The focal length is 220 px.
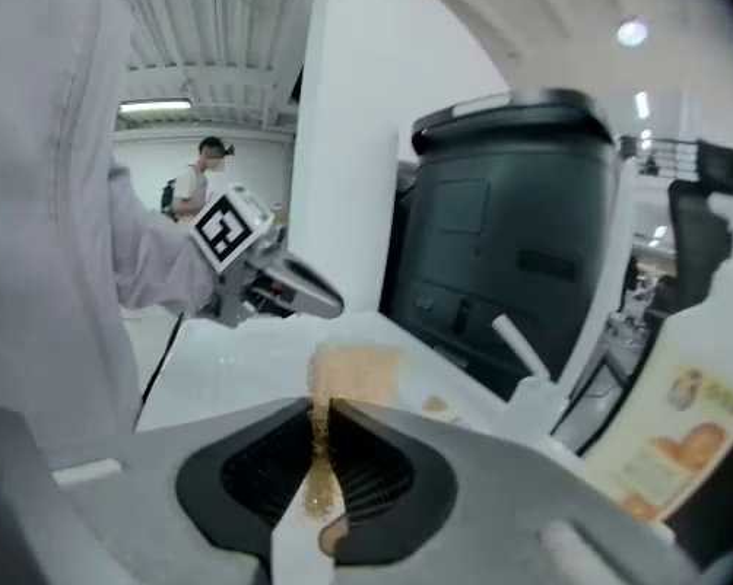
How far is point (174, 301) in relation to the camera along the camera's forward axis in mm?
196

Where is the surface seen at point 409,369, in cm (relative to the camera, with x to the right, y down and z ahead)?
(8.3, 14.4, 40.5)

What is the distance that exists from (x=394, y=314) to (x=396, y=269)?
0.14m

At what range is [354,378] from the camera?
0.359 ft

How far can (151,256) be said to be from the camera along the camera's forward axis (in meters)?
0.18

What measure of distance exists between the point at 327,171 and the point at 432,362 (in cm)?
47.0

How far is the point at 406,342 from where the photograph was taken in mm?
476

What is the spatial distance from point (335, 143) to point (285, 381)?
0.53m

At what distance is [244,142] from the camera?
2.74 metres

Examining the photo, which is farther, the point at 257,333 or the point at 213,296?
the point at 257,333

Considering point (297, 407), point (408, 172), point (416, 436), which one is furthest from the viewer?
point (408, 172)

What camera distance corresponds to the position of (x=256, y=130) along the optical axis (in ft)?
8.77

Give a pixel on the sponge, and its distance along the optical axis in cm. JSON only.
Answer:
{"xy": [352, 372], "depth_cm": 11.0}

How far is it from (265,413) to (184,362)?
1.232 feet

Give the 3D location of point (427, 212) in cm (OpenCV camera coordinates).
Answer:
(17.0, -21.8, 58.9)

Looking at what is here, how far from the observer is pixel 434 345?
0.58 m

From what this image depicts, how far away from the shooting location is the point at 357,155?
492 millimetres

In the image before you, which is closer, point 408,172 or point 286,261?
point 286,261
